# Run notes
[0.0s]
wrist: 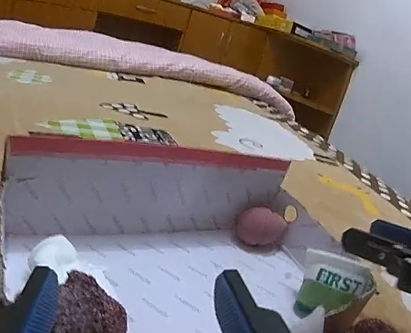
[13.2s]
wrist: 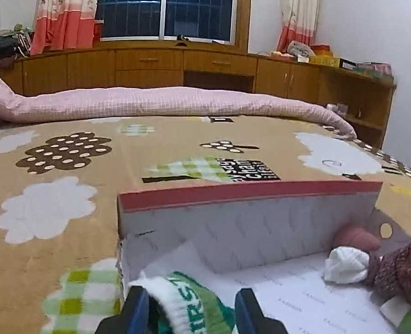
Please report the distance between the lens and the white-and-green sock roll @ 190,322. Approx. 12.3cm
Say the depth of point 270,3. Approx. 239.6cm
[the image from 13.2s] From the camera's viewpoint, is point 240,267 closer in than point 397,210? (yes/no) Yes
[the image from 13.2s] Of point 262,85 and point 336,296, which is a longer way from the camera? Point 262,85
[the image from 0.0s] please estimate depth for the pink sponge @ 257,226 Approx. 34.8cm
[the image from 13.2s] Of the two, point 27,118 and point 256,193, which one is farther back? Point 27,118
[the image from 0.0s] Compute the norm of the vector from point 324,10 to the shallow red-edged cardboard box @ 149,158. Approx. 235.9cm
